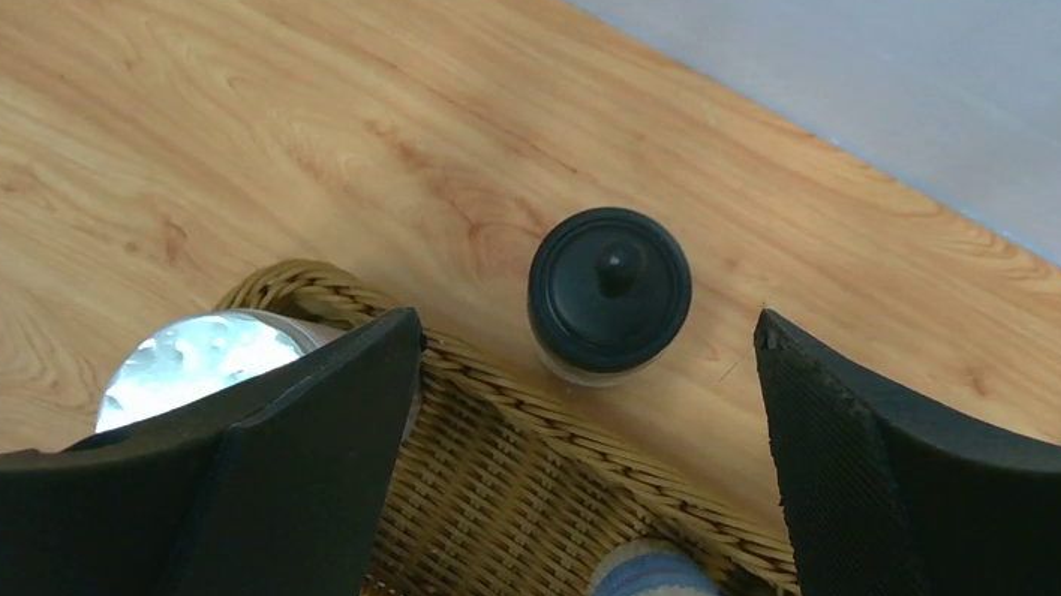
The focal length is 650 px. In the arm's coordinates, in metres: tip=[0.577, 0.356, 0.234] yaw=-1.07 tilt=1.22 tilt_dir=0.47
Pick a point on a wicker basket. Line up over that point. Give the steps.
Wicker basket: pixel (522, 493)
Going straight down, the gripper lands at: (566, 394)
Offset right in the image ≈ -0.019 m
Offset up in the image ≈ -0.041 m
Image right, in the arm's axes = (cos(yaw), sin(yaw)) = (cos(-1.07), sin(-1.07)) = (0.480, -0.877)
Image up, in the arm's axes = (-sin(yaw), cos(yaw)) = (0.877, 0.480)
Move = offset right × image right + offset up × image up = -0.019 × (0.480, -0.877) + (-0.041) × (0.877, 0.480) = (-0.045, -0.003) m
New position = tip + move = (0.577, 0.356) + (-0.045, -0.003) = (0.532, 0.353) m
Length of the move = √((-0.045)² + (-0.003)²) = 0.045 m
Lined up to begin with (within 0.02 m)? 0.045 ≥ 0.02, so no
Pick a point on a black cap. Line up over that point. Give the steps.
Black cap: pixel (610, 279)
Going straight down, the gripper lands at: (566, 394)
Offset right in the image ≈ 0.012 m
Offset up in the image ≈ 0.028 m
Image right, in the arm's axes = (cos(yaw), sin(yaw)) = (cos(-1.07), sin(-1.07)) = (0.480, -0.877)
Image up, in the arm's axes = (-sin(yaw), cos(yaw)) = (0.877, 0.480)
Move = offset right × image right + offset up × image up = 0.012 × (0.480, -0.877) + 0.028 × (0.877, 0.480) = (0.030, 0.003) m
New position = tip + move = (0.577, 0.356) + (0.030, 0.003) = (0.607, 0.359) m
Length of the move = √(0.030² + 0.003²) = 0.030 m
Lined up to begin with (within 0.02 m)? 0.030 ≥ 0.02, so no
